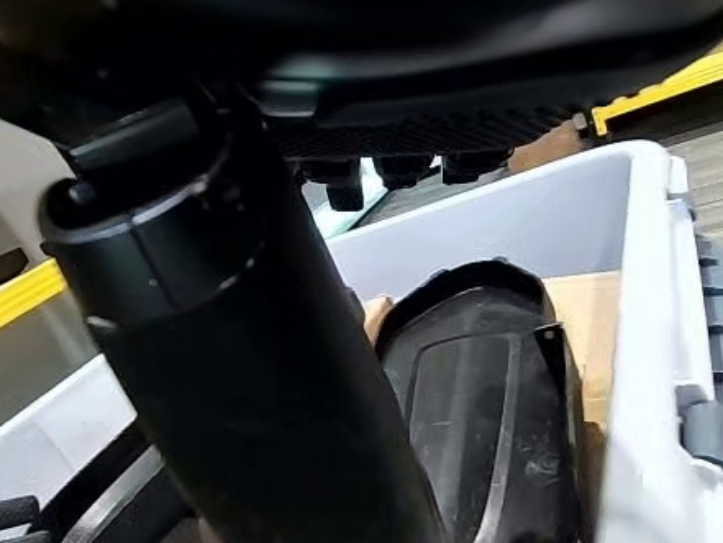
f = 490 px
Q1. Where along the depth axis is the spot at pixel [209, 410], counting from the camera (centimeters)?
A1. 6.2

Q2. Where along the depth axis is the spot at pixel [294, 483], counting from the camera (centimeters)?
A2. 6.8

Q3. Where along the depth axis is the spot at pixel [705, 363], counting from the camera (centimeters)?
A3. 17.0

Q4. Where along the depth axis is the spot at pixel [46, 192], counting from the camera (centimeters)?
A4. 6.0

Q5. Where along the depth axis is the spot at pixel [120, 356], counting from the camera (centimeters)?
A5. 6.0

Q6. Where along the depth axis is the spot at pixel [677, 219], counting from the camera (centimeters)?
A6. 25.4

